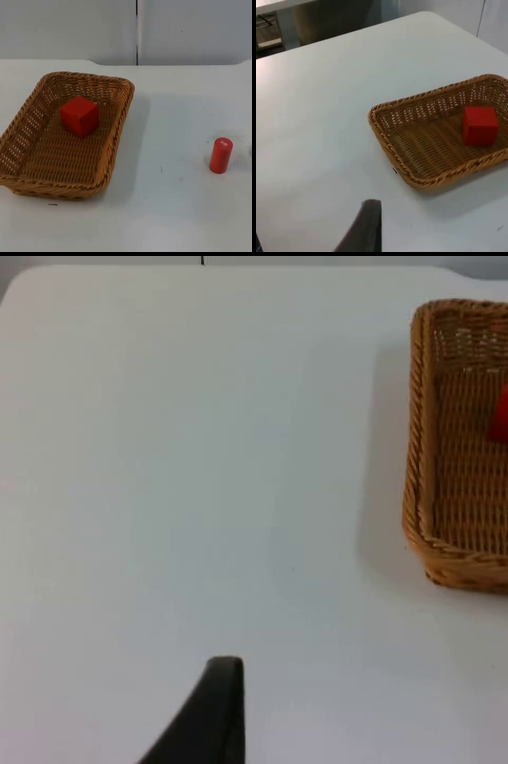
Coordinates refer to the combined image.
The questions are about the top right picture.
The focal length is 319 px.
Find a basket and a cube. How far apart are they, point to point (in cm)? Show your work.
Basket: at (387, 147), depth: about 50.4 cm
Cube: at (479, 125), depth: about 53.1 cm
Offset in the image plane: about 15.7 cm
Depth offset = 53.1 - 50.4 = 2.7 cm
Total distance = sqrt(offset in the image plane^2 + depth offset^2) = sqrt(15.7^2 + 2.7^2) = 15.9 cm
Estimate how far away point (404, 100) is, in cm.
57.9
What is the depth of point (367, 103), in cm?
67.6
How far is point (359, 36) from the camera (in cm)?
87.9
